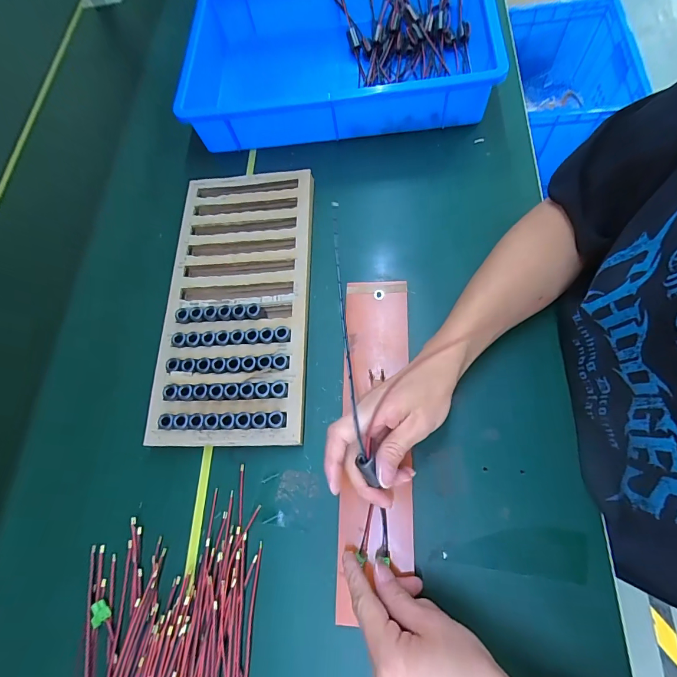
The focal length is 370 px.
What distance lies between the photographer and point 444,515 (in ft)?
1.178

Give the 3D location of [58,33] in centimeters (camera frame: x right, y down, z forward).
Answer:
(-51.4, -55.9, 67.3)

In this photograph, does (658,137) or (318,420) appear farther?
(318,420)

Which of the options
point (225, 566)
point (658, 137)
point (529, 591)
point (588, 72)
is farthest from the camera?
point (588, 72)

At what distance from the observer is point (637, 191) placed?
0.277 m

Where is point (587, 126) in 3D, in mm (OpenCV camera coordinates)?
(586, -500, 866)

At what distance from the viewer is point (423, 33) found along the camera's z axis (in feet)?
1.784

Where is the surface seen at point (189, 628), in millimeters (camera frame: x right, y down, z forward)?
(-141, 274, 348)

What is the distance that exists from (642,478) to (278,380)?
0.324 meters

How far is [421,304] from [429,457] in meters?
0.173

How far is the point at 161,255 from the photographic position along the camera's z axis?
52.9 centimetres

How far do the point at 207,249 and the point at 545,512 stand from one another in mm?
480

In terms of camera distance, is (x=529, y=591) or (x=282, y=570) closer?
(x=529, y=591)

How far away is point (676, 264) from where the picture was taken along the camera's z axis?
237mm

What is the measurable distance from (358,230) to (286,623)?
0.438m

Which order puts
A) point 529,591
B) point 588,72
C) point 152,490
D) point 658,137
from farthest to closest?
point 588,72
point 152,490
point 529,591
point 658,137

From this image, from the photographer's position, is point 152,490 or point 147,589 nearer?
point 147,589

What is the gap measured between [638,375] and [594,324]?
0.056m

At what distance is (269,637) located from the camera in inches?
13.51

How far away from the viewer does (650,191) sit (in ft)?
0.886

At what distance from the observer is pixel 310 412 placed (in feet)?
1.353

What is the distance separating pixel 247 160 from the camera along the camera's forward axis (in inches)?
22.06

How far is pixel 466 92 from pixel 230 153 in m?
0.332
